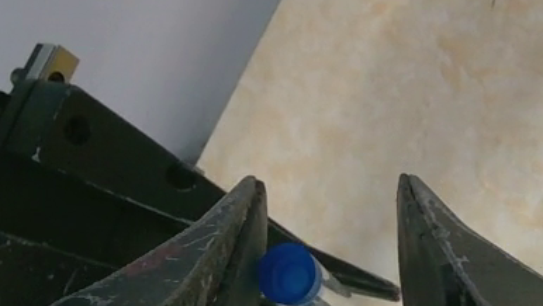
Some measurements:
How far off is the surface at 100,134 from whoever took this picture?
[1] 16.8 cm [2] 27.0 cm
1
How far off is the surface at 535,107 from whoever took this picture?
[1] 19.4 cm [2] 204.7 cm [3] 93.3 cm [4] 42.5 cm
4
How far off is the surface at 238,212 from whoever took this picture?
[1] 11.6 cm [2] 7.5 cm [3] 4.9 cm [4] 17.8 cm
1
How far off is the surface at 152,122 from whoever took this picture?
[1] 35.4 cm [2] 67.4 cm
2
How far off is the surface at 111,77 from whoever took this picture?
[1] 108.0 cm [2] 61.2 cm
2
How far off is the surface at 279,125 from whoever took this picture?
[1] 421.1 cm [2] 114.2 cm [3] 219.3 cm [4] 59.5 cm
4
